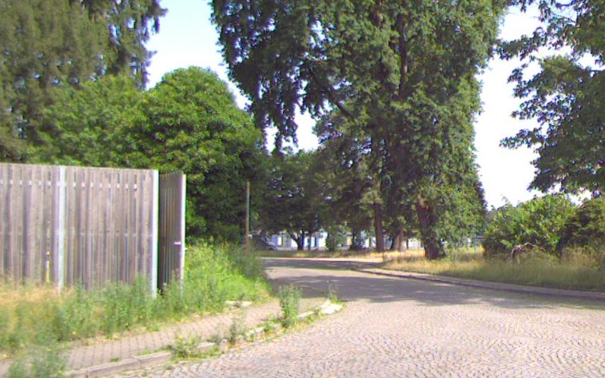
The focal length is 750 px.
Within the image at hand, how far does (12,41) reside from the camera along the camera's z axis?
32580mm

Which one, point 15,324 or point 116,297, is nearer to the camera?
point 15,324

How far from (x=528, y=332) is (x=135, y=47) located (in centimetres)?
2947

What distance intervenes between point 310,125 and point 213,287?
54.5m

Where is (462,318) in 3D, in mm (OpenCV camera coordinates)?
(3039, 2368, 13891)

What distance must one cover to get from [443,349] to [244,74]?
37.3 metres

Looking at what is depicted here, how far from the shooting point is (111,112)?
25.8 m

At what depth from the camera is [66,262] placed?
1485cm

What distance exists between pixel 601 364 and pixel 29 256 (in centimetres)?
1045

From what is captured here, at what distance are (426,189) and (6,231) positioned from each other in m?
30.5

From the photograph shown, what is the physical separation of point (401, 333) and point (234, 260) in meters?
9.74

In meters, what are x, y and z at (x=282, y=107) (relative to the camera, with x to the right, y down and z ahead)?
(-1.02, -4.85, 48.12)

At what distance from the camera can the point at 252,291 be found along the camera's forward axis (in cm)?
1841

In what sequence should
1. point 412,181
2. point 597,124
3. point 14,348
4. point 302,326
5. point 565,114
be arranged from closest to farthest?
1. point 14,348
2. point 302,326
3. point 565,114
4. point 597,124
5. point 412,181

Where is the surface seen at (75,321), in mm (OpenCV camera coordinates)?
(-3330, 1939, 12119)

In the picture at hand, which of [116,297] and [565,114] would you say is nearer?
[116,297]

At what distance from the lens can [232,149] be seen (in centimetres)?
2591

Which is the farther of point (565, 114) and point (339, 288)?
point (339, 288)

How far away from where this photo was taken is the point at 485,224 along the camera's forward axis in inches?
1460

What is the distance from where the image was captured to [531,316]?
13872mm

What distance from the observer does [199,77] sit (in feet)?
84.5

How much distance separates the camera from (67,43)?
3241 cm

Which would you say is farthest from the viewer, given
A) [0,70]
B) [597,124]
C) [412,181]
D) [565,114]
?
[412,181]
